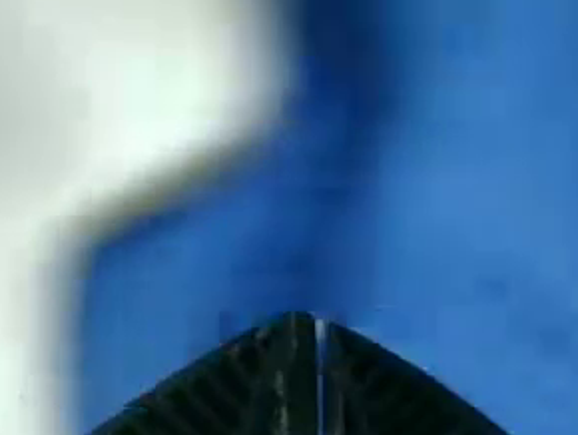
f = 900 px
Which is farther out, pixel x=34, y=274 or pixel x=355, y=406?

Pixel x=34, y=274

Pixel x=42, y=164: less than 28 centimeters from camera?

Yes

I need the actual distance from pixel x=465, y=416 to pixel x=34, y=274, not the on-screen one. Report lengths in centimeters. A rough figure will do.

Roughly 10 centimeters

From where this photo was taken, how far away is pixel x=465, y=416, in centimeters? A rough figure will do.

Roughly 11 centimeters

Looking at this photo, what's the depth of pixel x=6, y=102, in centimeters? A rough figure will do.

Roughly 17 centimeters

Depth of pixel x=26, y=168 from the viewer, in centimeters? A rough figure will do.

Roughly 17 centimeters

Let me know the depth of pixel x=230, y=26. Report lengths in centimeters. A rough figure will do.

Roughly 17 centimeters

